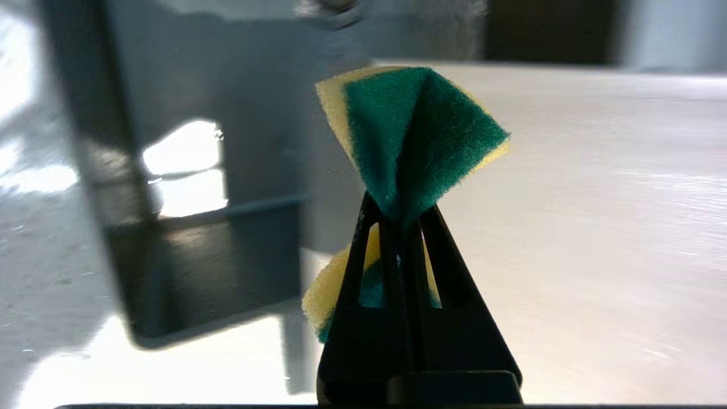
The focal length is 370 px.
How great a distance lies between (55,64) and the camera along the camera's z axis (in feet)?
0.594

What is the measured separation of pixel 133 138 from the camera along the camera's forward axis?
373 millimetres

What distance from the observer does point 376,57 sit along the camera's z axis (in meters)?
0.515

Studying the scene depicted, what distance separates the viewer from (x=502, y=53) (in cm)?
53.9

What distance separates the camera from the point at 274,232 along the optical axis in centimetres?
39.3

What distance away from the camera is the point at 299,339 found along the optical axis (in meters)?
0.283
